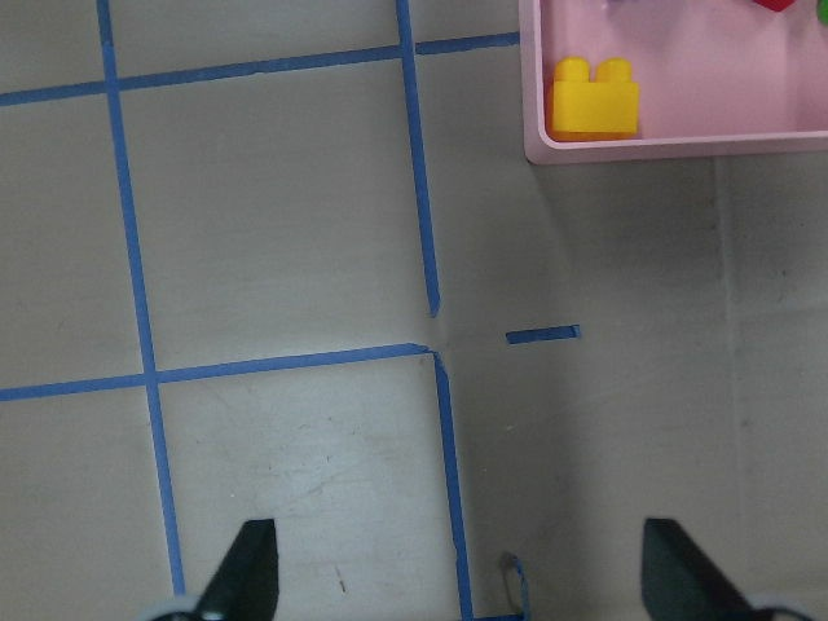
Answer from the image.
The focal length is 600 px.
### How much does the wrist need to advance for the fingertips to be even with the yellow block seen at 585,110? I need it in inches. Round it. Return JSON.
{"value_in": 12}

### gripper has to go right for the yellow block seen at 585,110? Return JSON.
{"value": true}

